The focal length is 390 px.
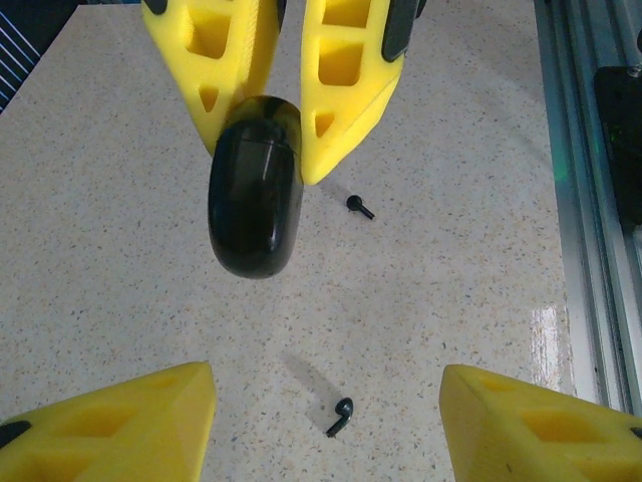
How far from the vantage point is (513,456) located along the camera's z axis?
5.7 cm

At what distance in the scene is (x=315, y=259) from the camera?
1.216 ft

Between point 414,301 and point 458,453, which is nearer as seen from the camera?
point 458,453

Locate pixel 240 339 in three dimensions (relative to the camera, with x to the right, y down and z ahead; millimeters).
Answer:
(-71, 88, 345)

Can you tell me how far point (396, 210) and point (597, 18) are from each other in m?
0.36

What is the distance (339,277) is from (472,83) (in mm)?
278

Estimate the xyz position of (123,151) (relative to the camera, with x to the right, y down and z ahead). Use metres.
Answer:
(-0.241, -0.109, 0.474)

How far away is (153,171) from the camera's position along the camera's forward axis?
45.1cm

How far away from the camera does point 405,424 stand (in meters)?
0.30

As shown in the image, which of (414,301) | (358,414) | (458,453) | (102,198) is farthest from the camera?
(102,198)

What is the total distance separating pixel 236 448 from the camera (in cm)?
30.5

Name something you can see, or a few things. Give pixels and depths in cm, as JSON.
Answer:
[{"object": "aluminium rail", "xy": [587, 201], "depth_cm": 37.1}]

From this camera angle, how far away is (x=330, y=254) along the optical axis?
0.37 m

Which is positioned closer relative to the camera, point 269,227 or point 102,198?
point 269,227

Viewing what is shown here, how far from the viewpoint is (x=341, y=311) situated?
13.54 inches

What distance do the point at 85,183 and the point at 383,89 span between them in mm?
467

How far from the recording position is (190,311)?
0.36 metres

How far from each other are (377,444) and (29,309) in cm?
35.9
